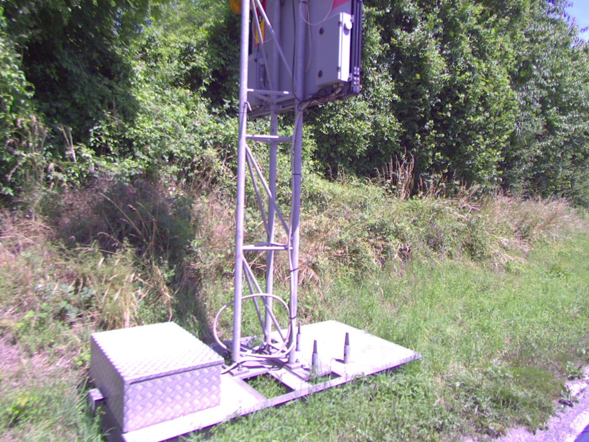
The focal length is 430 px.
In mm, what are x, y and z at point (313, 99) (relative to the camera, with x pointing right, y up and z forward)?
(142, 892, 3272)

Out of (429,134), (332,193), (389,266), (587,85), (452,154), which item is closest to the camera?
(389,266)

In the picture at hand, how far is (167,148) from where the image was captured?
6063 millimetres

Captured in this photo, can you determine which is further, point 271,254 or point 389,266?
point 389,266

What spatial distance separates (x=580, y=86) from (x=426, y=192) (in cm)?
1042

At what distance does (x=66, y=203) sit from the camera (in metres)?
5.10

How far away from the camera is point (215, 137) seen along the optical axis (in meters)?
6.47

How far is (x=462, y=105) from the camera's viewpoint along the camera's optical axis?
372 inches

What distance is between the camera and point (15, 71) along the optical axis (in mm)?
3905

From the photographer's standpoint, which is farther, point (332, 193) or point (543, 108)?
point (543, 108)

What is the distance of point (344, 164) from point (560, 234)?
8.38 metres

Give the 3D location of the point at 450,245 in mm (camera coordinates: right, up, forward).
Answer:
(3003, -456, 8570)

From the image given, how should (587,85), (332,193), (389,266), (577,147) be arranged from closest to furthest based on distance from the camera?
(389,266), (332,193), (587,85), (577,147)

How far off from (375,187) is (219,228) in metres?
4.48

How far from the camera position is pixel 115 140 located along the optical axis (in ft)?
18.4

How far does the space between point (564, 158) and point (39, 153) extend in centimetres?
2139

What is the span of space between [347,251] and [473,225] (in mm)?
4344

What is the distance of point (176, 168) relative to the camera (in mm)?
5583

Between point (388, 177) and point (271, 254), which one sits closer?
point (271, 254)

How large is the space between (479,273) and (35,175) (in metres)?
7.07

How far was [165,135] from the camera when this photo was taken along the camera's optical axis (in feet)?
19.7

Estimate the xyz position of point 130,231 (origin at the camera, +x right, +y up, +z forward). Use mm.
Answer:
(-1860, -111, 4764)

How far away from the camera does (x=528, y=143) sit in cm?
1621
